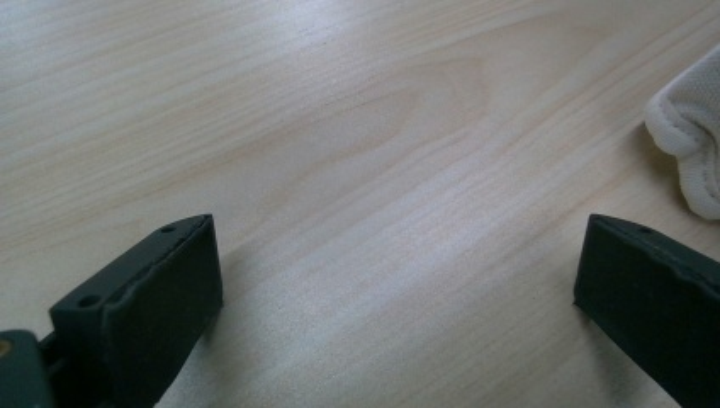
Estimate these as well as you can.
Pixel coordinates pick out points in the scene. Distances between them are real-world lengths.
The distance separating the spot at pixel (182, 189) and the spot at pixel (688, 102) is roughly 150 millimetres.
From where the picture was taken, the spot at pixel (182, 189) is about 117 millimetres away.
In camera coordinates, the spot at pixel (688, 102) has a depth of 101 millimetres.
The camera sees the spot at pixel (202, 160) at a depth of 122 millimetres.
